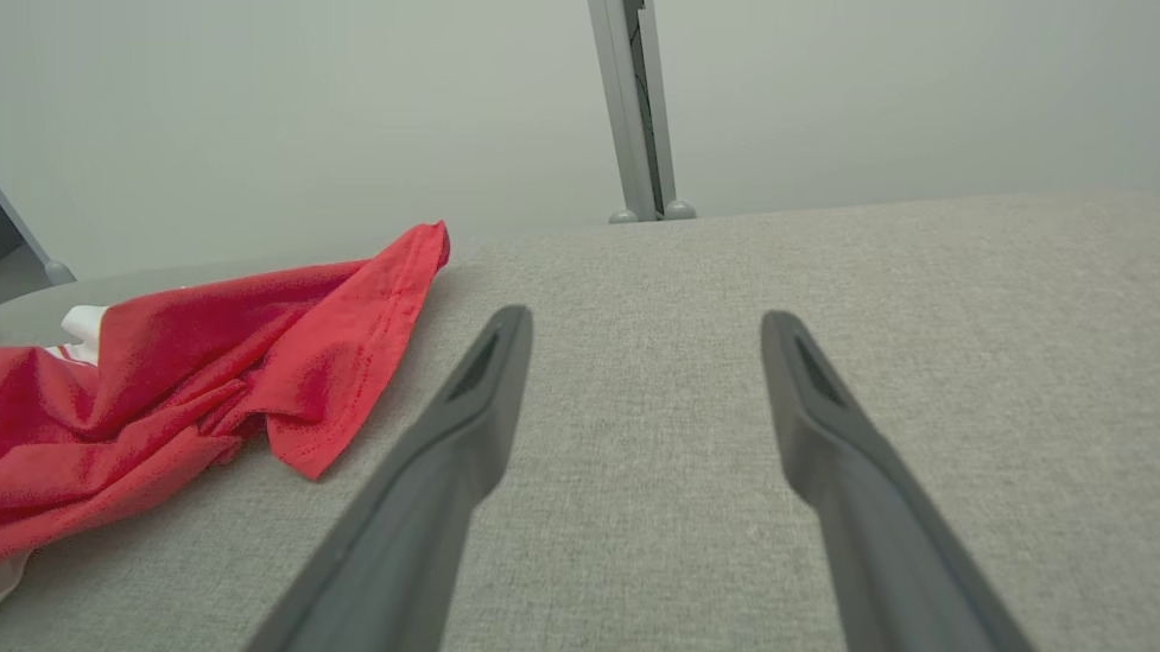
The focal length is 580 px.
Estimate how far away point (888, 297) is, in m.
0.287
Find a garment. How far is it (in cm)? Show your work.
Location: (54, 442)
Edge pixels: (139, 299), (190, 479)
Apparent size = sqrt((190 - 139)**2 + (479 - 299)**2) = 187 px
Physical size ~ 7.7 cm
Distance = focal length * physical size / apparent size = 580 * 7.7 / 187 = 23.9 cm
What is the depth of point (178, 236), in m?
0.831
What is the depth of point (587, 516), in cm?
20.1
